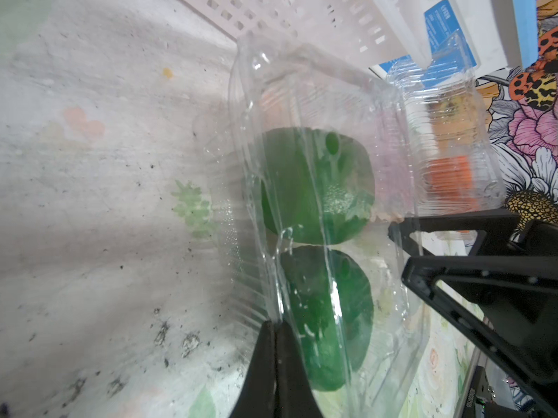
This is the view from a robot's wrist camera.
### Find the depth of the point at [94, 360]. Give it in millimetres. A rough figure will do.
100

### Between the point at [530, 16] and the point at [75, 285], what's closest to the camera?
point at [75, 285]

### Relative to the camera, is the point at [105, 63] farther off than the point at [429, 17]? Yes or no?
no

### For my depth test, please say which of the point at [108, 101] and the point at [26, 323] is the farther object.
point at [108, 101]

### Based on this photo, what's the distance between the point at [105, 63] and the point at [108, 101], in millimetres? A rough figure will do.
21

